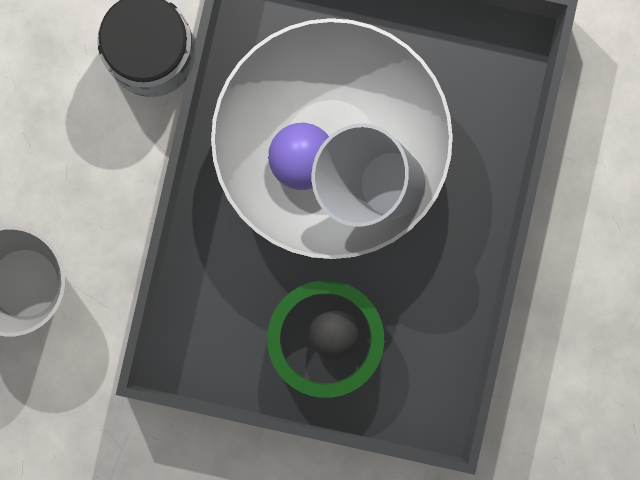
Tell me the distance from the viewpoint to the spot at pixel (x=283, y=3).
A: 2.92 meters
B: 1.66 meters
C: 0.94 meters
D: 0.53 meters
B
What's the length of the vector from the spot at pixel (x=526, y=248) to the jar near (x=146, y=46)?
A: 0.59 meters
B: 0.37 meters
B
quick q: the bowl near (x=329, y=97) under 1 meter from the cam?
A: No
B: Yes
A
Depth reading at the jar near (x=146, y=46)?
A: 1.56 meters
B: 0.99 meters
A
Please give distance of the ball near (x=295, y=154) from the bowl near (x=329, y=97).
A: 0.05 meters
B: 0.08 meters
B
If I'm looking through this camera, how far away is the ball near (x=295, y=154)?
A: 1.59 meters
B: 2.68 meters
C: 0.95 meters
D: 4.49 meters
A
